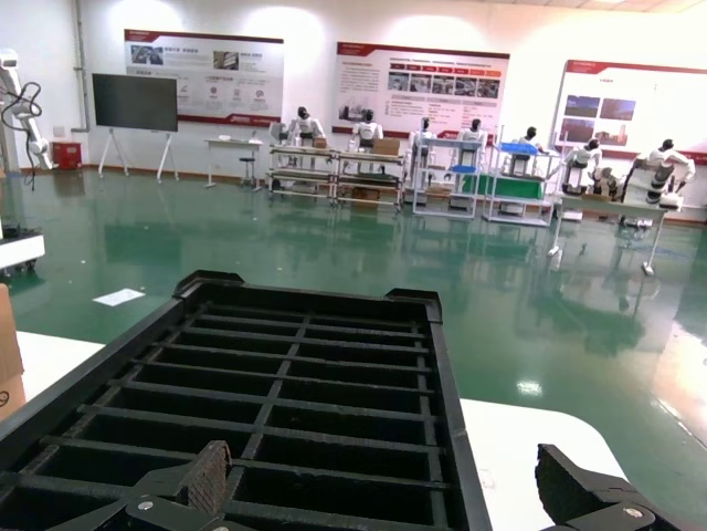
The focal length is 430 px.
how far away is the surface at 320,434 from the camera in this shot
About 0.3 metres.
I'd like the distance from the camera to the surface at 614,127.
I'd say 6.4 metres.
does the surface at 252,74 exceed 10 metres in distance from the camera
No.
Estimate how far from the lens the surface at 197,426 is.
Estimated at 0.3 metres.
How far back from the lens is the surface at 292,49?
The camera is 6.5 metres from the surface at 292,49.
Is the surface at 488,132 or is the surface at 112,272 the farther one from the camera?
The surface at 488,132, it's more distant.
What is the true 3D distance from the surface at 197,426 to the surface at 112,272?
Looks like 3.2 metres.
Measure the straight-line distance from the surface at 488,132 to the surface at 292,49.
Around 3.2 metres.
